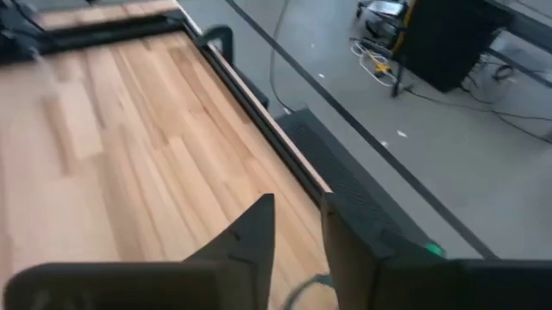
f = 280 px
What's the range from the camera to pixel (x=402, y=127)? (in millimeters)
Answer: Somewhere near 1869 millimeters.
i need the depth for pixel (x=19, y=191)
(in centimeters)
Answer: I'd estimate 39.7 centimeters.
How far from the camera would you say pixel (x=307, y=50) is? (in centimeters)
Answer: It's about 233.6 centimeters away.
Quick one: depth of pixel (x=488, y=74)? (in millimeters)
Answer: The depth is 2355 millimeters.
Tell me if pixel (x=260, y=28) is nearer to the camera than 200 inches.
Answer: Yep.
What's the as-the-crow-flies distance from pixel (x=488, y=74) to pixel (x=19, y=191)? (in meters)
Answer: About 3.041 meters, straight-line.
